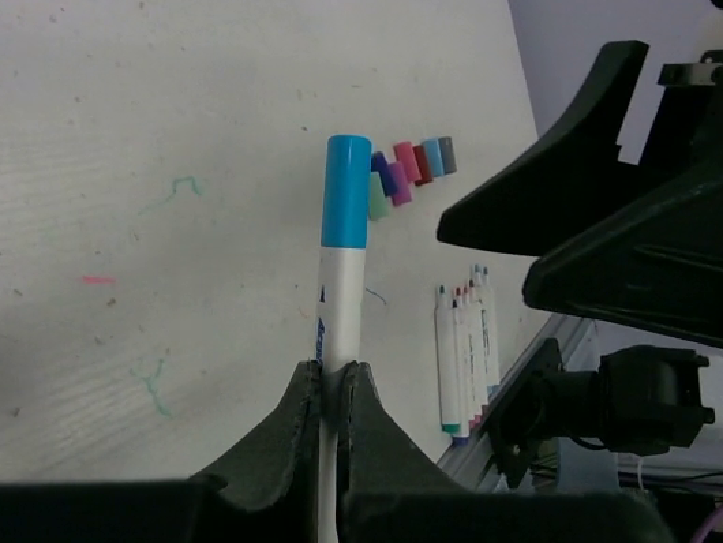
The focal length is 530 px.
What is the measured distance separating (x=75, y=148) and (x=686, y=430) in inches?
17.83

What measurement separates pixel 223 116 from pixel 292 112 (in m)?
0.054

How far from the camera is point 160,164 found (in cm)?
23.5

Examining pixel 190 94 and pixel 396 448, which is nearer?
pixel 396 448

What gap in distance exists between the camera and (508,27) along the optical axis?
643mm

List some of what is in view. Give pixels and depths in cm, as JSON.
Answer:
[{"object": "barrel", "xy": [338, 295], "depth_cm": 13.7}, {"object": "blue cap", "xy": [345, 191], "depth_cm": 13.8}]

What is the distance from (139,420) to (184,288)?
5.9 cm

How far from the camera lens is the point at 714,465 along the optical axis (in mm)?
695

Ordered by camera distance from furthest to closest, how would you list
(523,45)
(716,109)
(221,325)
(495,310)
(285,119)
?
(523,45) > (495,310) > (285,119) > (221,325) > (716,109)

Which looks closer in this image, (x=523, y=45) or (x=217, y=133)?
(x=217, y=133)

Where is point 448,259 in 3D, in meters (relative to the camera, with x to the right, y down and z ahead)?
(0.072, -0.010, 0.439)

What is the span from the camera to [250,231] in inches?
10.72

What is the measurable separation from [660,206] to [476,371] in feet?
0.966

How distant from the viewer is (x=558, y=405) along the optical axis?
478 millimetres

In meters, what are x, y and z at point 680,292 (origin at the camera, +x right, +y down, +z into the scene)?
(0.102, 0.007, 0.166)

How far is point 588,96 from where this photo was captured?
237 millimetres

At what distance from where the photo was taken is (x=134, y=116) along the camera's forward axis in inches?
8.97

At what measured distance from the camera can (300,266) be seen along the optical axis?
0.978 feet
